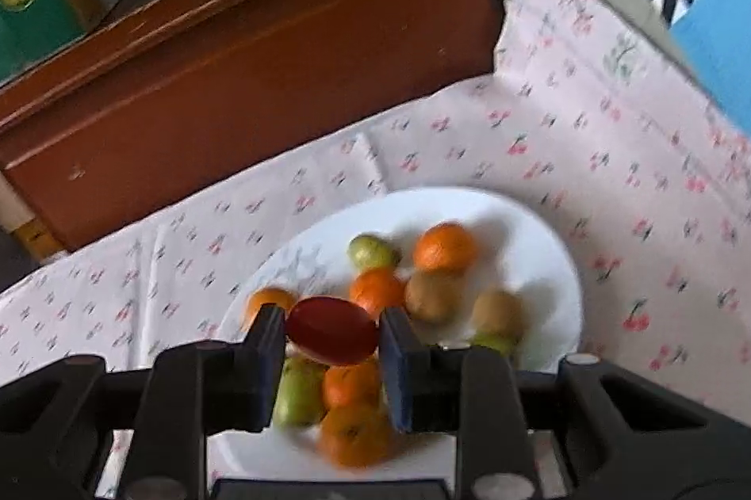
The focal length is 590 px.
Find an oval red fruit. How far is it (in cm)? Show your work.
Location: (331, 330)
Edge pixels: (325, 364), (338, 298)
Span in the image = √((338 - 325)² + (364 - 298)²) = 67 px
Physical span ≈ 1.6 cm
Depth = focal length × physical span / span in the image = 590 × 1.6 / 67 = 14.1 cm
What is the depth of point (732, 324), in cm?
21.6
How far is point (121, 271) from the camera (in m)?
0.452
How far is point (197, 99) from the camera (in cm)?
43.8
